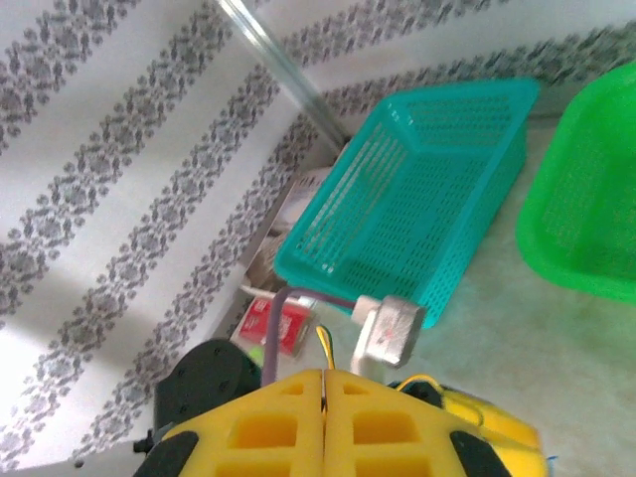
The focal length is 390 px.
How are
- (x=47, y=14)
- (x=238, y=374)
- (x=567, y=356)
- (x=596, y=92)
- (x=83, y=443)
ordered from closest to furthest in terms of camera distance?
(x=238, y=374) < (x=567, y=356) < (x=596, y=92) < (x=47, y=14) < (x=83, y=443)

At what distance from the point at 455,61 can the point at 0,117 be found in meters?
0.643

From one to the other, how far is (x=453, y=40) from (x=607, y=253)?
352 millimetres

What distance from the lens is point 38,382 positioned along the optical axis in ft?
1.943

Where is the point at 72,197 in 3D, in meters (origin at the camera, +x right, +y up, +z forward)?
(-0.373, 0.069, 0.586)

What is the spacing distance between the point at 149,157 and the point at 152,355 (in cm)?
34.9

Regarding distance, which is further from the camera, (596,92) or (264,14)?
(264,14)

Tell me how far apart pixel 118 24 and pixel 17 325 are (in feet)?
1.559

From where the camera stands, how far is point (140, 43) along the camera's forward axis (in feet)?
2.016

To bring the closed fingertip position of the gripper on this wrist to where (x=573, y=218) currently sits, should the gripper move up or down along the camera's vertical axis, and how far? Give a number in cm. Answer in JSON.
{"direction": "up", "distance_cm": 6.1}

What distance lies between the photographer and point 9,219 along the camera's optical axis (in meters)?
0.541

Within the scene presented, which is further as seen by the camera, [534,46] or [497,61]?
[497,61]

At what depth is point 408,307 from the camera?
257mm

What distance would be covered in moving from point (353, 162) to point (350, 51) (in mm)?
206

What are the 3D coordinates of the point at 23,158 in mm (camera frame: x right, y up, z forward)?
(-413, 118, 541)

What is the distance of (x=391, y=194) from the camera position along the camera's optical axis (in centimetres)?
65.6

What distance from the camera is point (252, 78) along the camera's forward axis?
748 mm

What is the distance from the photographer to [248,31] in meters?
0.711

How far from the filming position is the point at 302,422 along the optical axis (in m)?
0.067

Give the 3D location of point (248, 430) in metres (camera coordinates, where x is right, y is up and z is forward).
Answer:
(-0.013, -0.034, 0.071)

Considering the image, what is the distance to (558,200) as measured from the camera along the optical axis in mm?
395

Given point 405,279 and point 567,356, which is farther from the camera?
point 405,279

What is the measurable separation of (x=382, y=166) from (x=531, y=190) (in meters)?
0.293

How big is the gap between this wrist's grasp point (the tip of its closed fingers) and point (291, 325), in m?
0.546

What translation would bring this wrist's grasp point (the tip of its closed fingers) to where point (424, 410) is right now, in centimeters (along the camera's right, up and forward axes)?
(1.9, 0.5, -2.3)

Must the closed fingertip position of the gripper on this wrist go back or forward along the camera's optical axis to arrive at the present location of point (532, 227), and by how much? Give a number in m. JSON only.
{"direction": "forward", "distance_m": 0.280}

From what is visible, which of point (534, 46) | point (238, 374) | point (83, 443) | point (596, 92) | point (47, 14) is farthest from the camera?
point (83, 443)
